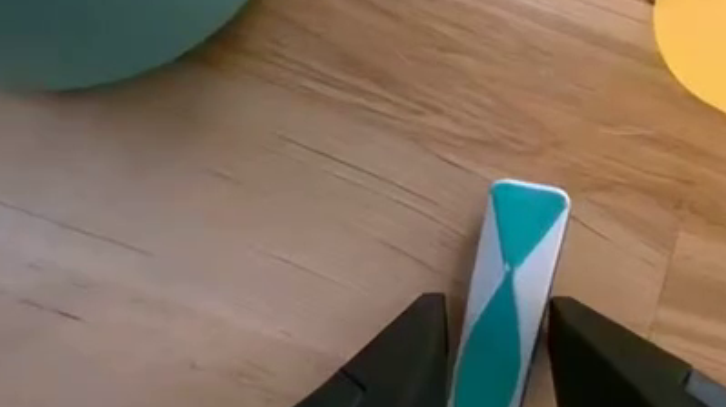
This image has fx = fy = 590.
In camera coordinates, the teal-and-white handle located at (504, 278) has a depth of 4.0 inches.
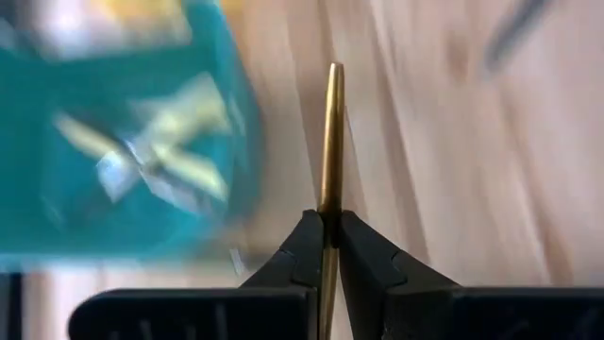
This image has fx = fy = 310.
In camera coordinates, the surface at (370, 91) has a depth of 10.7 inches.
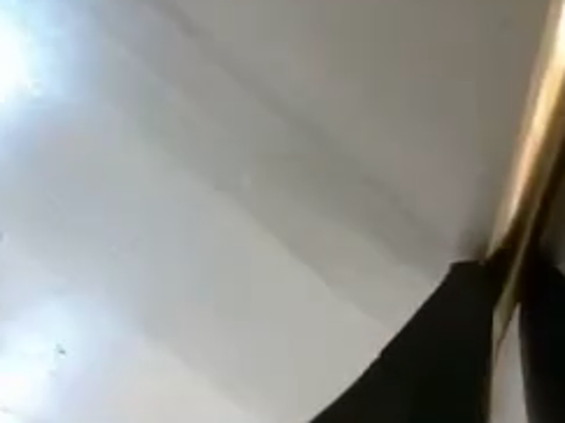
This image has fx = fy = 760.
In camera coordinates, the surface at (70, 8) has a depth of 3.7 inches.
